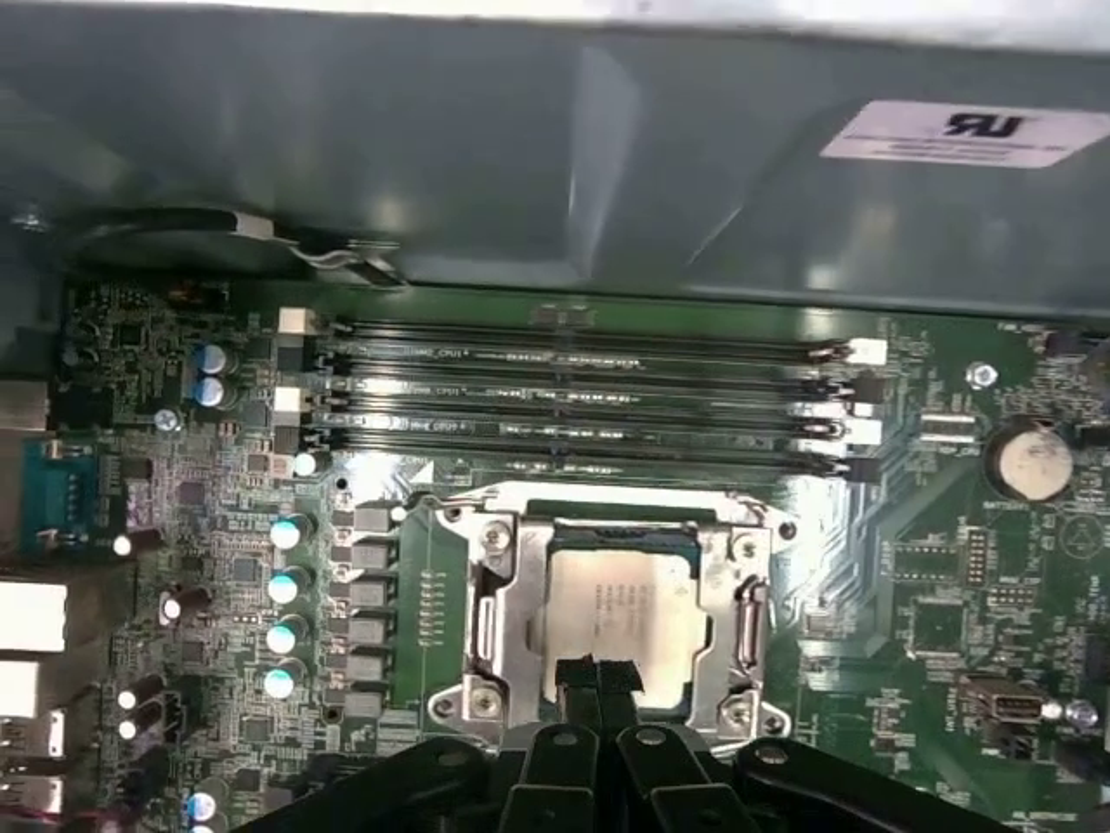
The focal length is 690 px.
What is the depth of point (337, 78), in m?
0.085
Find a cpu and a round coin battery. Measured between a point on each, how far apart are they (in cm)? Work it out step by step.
Cpu: pixel (625, 608), depth ≈ 18.9 cm
Round coin battery: pixel (1036, 459), depth ≈ 18.9 cm
Gap in the image plane ≈ 12.2 cm
Depth gap = 18.9 - 18.9 = 0.0 cm
Total distance = √(gap in the image plane² + depth gap²) = √(12.2² + 0.0²) = 12.2 cm
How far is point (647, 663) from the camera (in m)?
0.189
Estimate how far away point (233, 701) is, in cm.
19.8
